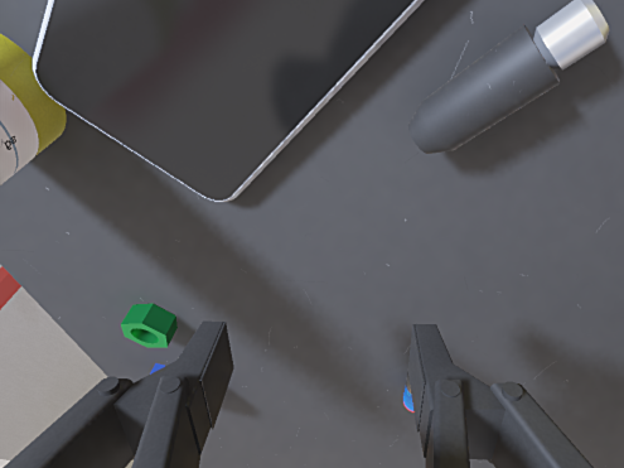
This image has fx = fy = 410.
How far would the fingers have to move in a straight line to touch the plug? Roughly is fine. About 93 millimetres straight-line.
Guess how far the nut is from the lens. Roughly is fine. 230 millimetres or so.
Robot, is the spot at column 153, row 189 under 50 millimetres from your finger tips? Return a boolean. False
If we only count the gripper's forward direction, how far is the spot at column 571, row 399 from the fingertips? Roughly is fine. 73 millimetres more.
What's the tool-frame vertical offset between the gripper's line and the spot at column 571, row 399? Roughly is fine. Estimate: 115 millimetres down.
The nut, left or right of the fingertips, and how much? Roughly is fine. 104 millimetres to the left or so.
